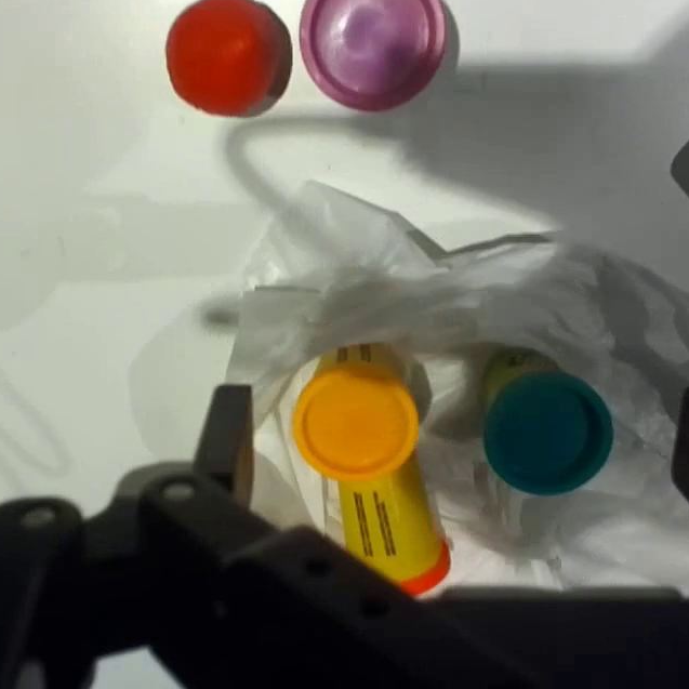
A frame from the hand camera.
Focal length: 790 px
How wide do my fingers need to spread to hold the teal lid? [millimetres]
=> 49 millimetres
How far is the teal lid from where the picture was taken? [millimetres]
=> 316 millimetres
